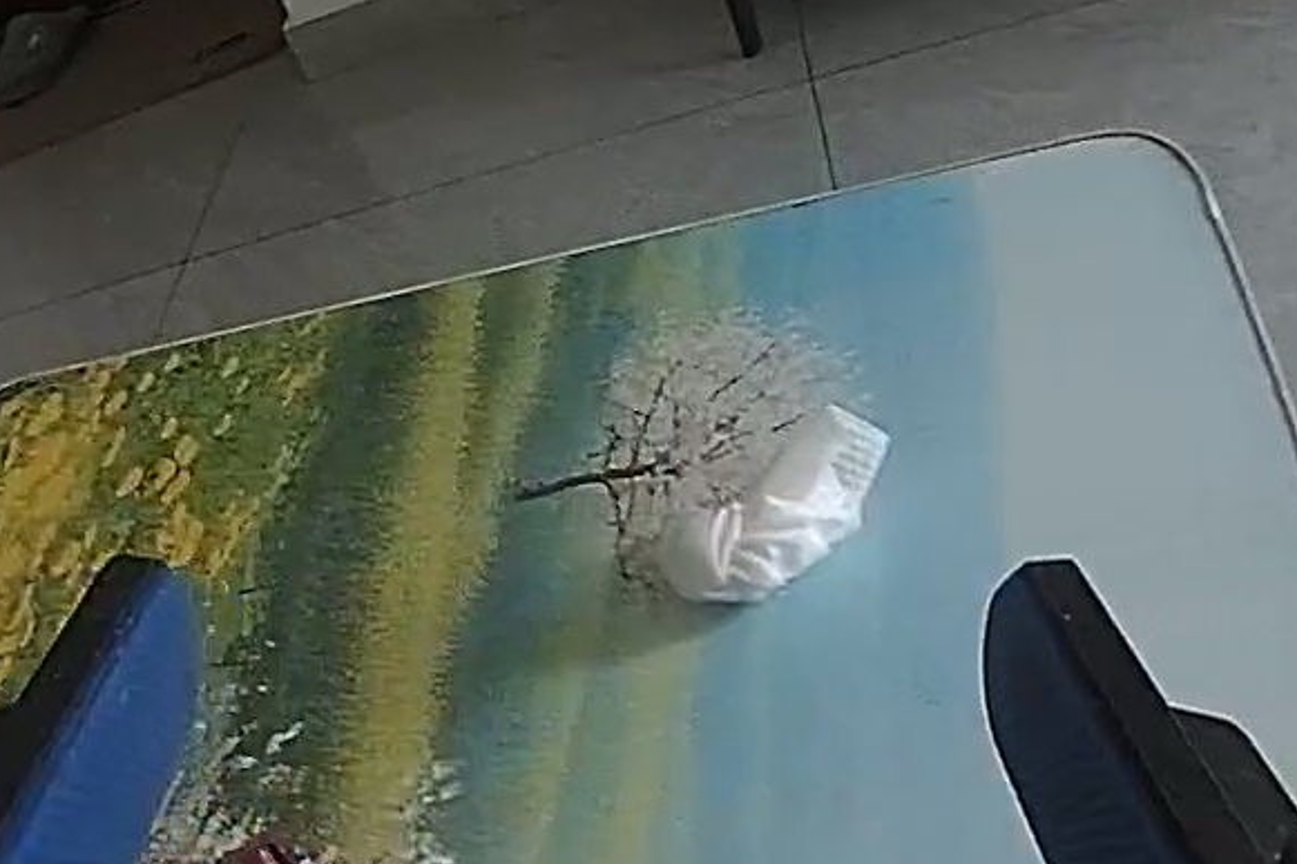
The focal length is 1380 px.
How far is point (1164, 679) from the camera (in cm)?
33.0
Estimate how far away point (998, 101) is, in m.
1.35
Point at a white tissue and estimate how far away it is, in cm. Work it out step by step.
Location: (719, 552)
Edge pixels: (674, 588), (885, 433)
Span in the image = sqrt((885 - 674)^2 + (588 - 433)^2) = 262 px
Real span: about 8.1 cm
Distance from the camera = focal length * real span / span in the image = 1380 * 8.1 / 262 = 42.7 cm
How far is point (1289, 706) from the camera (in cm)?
30.8
